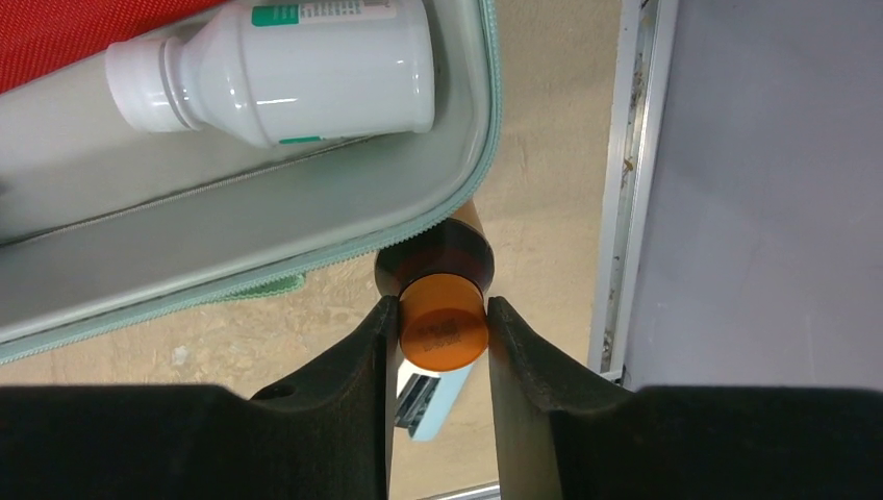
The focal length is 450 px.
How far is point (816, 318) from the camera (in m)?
0.198
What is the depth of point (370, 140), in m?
0.187
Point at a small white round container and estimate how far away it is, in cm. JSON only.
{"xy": [304, 72], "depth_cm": 13.7}
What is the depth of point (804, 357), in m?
0.209
